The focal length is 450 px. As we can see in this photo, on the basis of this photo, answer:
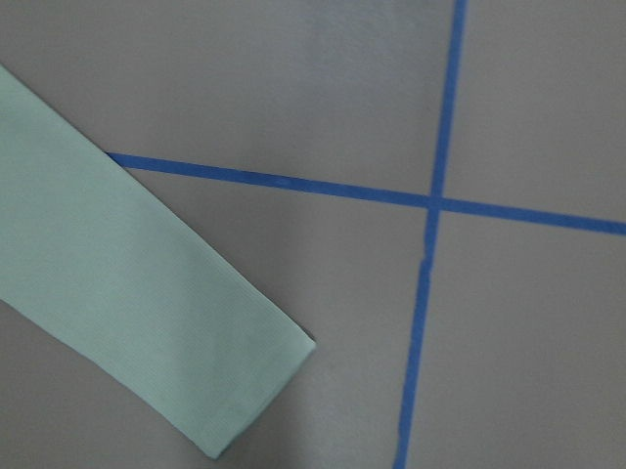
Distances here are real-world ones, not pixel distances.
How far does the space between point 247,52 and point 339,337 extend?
239 mm

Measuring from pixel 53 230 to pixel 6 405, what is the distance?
150mm

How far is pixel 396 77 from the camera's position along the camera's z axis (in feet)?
1.169

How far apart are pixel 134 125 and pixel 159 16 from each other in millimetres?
90

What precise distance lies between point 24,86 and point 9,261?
142 mm

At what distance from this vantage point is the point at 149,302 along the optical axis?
1.193 feet

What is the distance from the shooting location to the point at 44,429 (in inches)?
14.51

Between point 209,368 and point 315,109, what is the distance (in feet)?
0.735

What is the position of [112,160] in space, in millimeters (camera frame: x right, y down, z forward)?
(-161, -58, 363)

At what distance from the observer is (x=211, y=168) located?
0.361 m

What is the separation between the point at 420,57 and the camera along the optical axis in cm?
35.6

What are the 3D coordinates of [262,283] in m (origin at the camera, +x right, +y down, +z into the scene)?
(-0.041, 0.041, 0.362)

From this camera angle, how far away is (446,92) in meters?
0.355

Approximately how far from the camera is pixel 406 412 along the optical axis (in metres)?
0.361

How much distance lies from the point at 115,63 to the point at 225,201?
0.141 meters

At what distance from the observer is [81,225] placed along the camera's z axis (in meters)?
0.364

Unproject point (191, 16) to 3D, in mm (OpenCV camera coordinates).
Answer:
(-98, -173, 360)

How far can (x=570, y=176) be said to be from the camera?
354 millimetres
